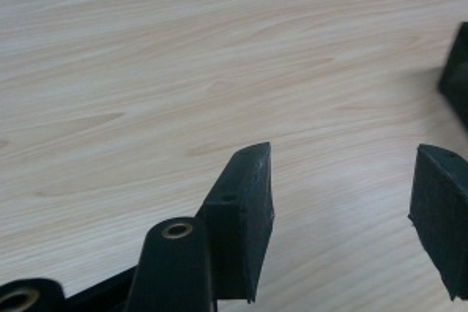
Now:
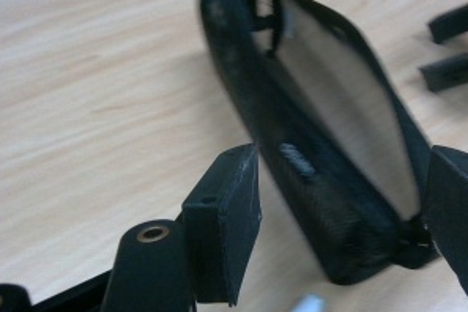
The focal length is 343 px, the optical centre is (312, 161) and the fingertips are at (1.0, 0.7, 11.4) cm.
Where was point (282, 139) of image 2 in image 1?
out of view
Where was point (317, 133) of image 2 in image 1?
out of view
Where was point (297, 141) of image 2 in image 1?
out of view
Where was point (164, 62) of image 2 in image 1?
[390, 73]
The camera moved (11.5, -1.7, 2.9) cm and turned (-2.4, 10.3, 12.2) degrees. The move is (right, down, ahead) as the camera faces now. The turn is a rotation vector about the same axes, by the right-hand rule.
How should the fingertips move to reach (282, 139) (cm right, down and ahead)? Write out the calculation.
Match in image 1: out of view, so can't triangulate
Depth ≈ 16.8 cm
Right of the camera = (x − centre x) × depth ÷ focal length = (282 − 312) × 16.8 ÷ 343 = -1.5 cm
Down from the camera = (y − centre y) × depth ÷ focal length = (139 − 161) × 16.8 ÷ 343 = -1.1 cm
Offset = (right, down, depth) − fingertips = (-1.5, -1.1, 16.8) − (1.0, 0.7, 11.4) = (-2.5, -1.8, 5.4) cm
Between the fingers? no
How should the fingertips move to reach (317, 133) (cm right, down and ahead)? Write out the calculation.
Match in image 1: out of view, so can't triangulate
Depth ≈ 16.6 cm
Right of the camera = (x − centre x) × depth ÷ focal length = (317 − 312) × 16.6 ÷ 343 = 0.2 cm
Down from the camera = (y − centre y) × depth ÷ focal length = (133 − 161) × 16.6 ÷ 343 = -1.4 cm
Offset = (right, down, depth) − fingertips = (0.2, -1.4, 16.6) − (1.0, 0.7, 11.4) = (-0.8, -2.1, 5.2) cm
Between the fingers? no
